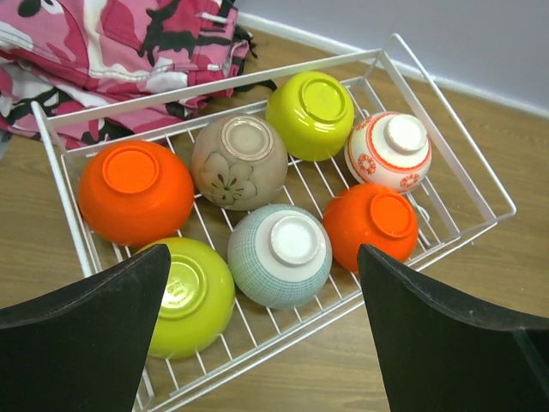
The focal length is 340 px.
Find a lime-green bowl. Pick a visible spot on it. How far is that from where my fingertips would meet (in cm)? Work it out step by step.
Where the fingertips would meet: at (262, 252), depth ≈ 14.9 cm
Lime-green bowl: at (195, 313), depth ≈ 27.4 cm
Ahead = object depth - fingertip depth = 27.4 - 14.9 = 12.5 cm
Right of the fingertips ≈ -6.0 cm
Down from the fingertips ≈ 6.6 cm
Distance = √(ahead² + right² + down²) = √(12.5² + (-6.0)² + 6.6²) = 15.4 cm
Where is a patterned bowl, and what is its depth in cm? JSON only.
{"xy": [279, 253], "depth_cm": 30.3}
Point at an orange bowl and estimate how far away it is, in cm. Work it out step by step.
Pixel: (135, 189)
Opposite edges: (96, 154), (174, 232)
Size in pixels = √((174 - 96)² + (232 - 154)²) = 110 px
Physical size ≈ 10.1 cm
Distance = focal length · physical size / size in pixels = 340 · 10.1 / 110 = 31.2 cm
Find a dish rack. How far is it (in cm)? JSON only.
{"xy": [258, 334], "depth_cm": 37.1}
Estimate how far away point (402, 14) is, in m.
0.525
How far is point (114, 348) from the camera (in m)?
0.101
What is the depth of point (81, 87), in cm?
41.3
